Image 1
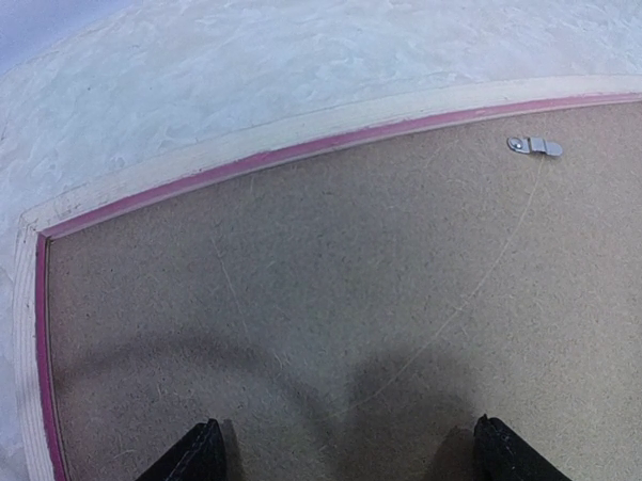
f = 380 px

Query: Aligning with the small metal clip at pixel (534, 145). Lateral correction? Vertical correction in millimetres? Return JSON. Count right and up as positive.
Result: {"right_mm": 77, "up_mm": 68}
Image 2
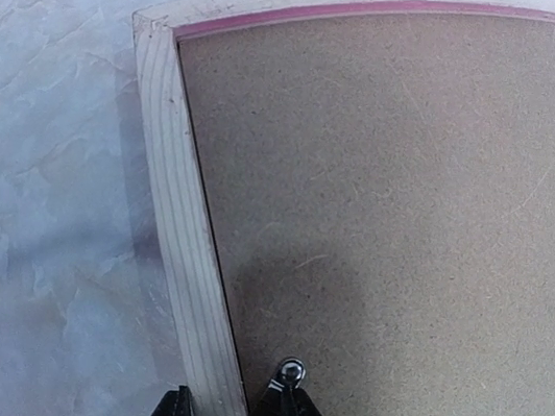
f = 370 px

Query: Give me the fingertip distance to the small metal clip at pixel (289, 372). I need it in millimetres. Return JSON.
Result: {"result_mm": 20}
